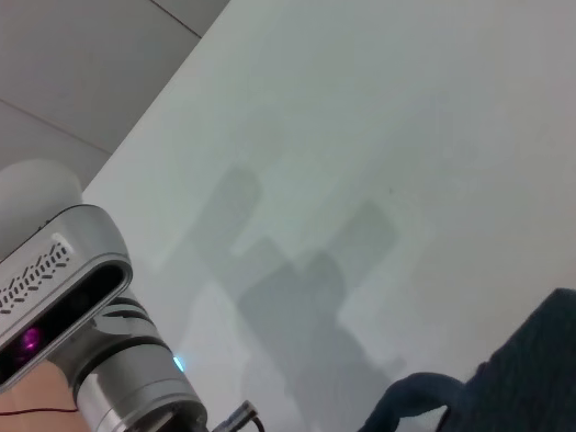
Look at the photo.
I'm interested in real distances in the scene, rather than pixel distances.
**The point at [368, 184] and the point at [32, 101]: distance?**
Roughly 1021 mm in a straight line.

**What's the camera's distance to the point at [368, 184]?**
About 512 mm.

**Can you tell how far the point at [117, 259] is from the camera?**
That's 308 mm.

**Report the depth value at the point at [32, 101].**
The depth is 1332 mm.

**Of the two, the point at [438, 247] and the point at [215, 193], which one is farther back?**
The point at [215, 193], by depth.

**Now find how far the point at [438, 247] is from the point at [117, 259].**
About 234 mm, straight-line.

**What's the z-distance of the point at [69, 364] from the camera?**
About 344 mm.

